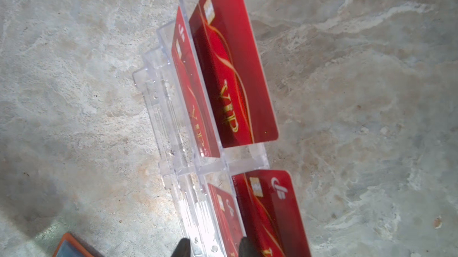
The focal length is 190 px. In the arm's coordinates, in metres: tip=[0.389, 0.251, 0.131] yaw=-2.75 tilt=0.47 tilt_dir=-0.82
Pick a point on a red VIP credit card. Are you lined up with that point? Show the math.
Red VIP credit card: pixel (221, 28)
Going straight down, the gripper lands at: (219, 213)
Offset right in the picture ~ 0.005 m
Offset up in the picture ~ 0.108 m
Picture right, in the arm's axes = (cos(yaw), sin(yaw)) = (cos(-2.75), sin(-2.75)) = (-0.924, -0.382)
Picture up, in the arm's axes = (-sin(yaw), cos(yaw)) = (0.382, -0.924)
Move = offset right * picture right + offset up * picture up = 0.005 * (-0.924, -0.382) + 0.108 * (0.382, -0.924) = (0.037, -0.102) m
New position = tip + move = (0.389, 0.251) + (0.037, -0.102) = (0.426, 0.149) m
Length of the move = sqrt(0.037**2 + (-0.102)**2) = 0.109 m
Lined up (within 0.02 m)? 0.109 >= 0.02, so no
